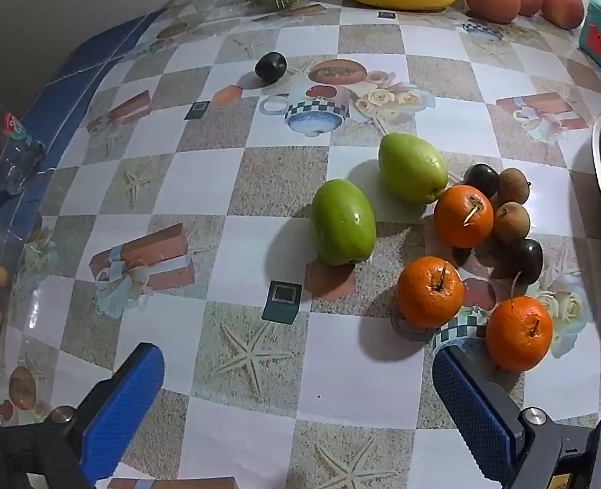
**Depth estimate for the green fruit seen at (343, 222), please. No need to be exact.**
7 in

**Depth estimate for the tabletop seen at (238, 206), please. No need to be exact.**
9 in

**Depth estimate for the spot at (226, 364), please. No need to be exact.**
7 in

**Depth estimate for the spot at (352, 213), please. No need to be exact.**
7 in

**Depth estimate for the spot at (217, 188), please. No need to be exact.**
9 in

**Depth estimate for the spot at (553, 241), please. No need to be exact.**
7 in

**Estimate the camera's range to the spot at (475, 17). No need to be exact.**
11 in

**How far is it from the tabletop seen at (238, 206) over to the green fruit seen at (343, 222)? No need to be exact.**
4 in

